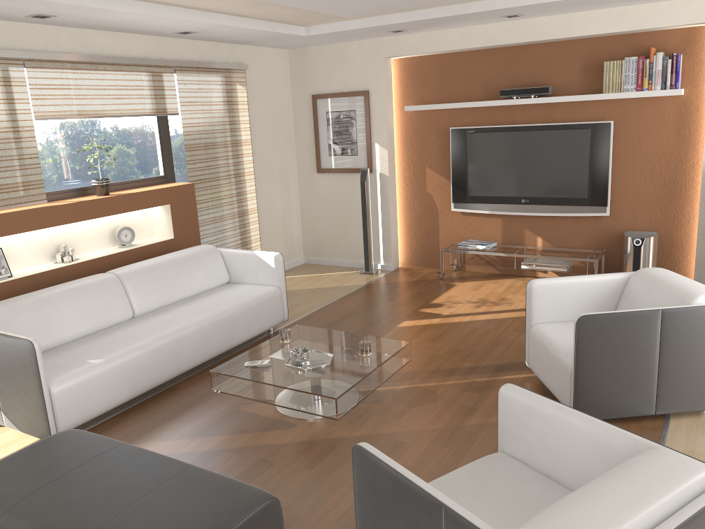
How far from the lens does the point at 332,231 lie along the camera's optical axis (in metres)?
7.35

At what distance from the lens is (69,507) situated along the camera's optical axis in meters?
2.35

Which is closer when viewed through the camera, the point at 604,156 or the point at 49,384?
the point at 49,384

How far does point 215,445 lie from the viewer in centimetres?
343

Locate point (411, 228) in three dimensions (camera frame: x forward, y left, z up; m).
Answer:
(7.09, -0.67, 0.42)

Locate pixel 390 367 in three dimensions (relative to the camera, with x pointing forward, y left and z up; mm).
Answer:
(3771, -234, -629)

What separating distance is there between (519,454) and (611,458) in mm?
427

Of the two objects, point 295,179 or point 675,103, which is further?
point 295,179

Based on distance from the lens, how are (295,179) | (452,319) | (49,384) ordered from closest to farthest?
1. (49,384)
2. (452,319)
3. (295,179)

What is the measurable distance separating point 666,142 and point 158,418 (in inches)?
191

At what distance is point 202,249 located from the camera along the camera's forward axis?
17.4 feet

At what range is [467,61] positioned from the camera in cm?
633

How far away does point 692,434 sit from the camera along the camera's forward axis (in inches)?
129

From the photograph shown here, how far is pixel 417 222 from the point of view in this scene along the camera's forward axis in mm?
7032

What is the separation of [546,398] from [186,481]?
1.45 m

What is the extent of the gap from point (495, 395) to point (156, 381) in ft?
7.16

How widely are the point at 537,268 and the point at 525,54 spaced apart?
209 centimetres

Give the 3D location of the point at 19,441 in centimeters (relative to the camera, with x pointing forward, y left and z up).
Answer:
(359, 194, -103)

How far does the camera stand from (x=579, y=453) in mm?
2195

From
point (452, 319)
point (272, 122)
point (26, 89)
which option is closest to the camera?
point (26, 89)

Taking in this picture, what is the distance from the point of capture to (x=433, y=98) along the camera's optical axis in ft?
21.7

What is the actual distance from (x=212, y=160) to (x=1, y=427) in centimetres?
321
